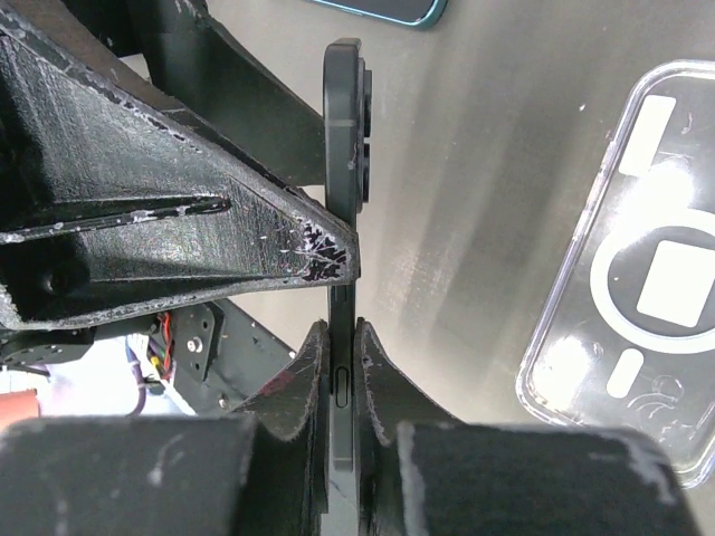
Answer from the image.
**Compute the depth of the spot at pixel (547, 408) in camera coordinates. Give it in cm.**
Maybe 20.2cm.

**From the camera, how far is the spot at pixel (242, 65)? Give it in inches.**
About 6.1in.

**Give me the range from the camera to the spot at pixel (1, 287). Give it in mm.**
Around 92mm.

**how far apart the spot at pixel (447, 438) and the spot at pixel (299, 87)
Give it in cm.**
About 28.3cm.

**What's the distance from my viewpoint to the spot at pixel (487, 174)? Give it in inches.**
The spot at pixel (487, 174) sits about 8.3in away.

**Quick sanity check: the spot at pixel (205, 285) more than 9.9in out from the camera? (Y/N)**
N

